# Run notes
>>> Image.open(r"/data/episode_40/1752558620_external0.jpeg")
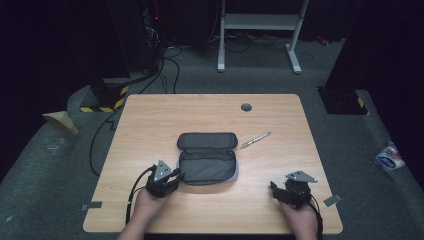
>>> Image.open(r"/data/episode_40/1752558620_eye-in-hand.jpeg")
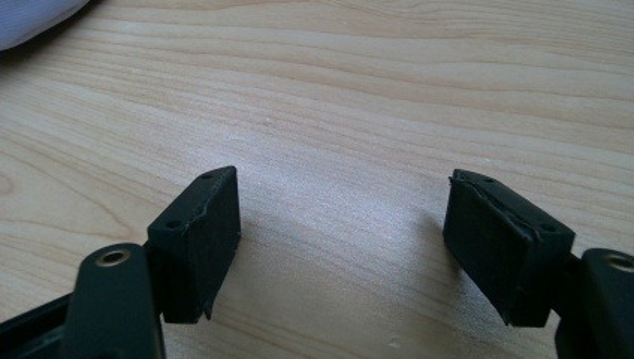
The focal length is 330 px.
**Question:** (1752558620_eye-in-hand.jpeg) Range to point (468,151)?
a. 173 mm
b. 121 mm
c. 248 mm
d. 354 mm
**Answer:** b

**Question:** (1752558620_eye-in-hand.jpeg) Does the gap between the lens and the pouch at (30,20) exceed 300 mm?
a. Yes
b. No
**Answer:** b

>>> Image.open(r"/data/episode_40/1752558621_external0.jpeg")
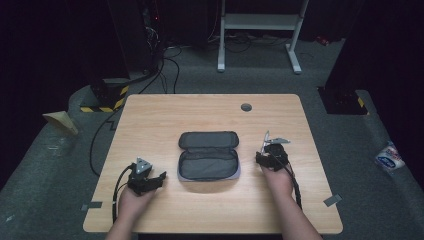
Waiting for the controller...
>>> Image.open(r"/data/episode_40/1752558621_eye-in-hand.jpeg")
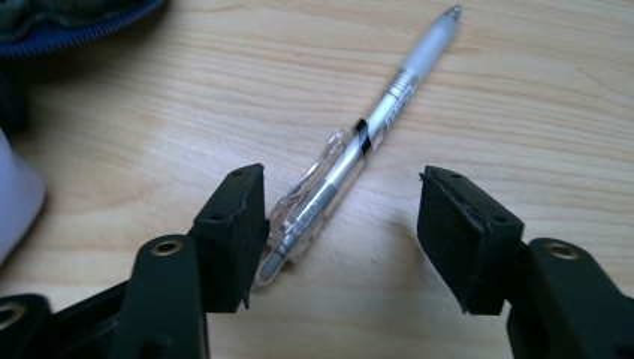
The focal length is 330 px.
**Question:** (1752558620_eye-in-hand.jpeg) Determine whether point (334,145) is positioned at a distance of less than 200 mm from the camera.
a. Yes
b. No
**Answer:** a

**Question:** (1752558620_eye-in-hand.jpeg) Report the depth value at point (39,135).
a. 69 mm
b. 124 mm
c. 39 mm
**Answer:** b

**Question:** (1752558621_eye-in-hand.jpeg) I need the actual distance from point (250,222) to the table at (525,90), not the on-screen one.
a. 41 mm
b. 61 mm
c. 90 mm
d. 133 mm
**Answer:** d

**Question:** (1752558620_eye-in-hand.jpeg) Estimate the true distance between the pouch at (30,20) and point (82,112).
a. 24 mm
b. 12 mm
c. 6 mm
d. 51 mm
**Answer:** d

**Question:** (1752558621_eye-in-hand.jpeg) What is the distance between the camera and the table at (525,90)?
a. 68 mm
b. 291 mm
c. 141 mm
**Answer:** c

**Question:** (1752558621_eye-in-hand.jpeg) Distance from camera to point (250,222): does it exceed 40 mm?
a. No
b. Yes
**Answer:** b

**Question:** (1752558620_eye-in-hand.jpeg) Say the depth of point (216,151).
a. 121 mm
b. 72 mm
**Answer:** a

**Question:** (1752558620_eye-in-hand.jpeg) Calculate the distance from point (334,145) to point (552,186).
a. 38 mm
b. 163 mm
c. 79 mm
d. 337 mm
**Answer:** c

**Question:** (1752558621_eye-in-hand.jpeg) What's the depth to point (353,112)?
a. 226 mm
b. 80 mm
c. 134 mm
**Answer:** c

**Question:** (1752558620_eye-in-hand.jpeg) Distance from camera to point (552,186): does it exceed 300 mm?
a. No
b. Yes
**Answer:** a

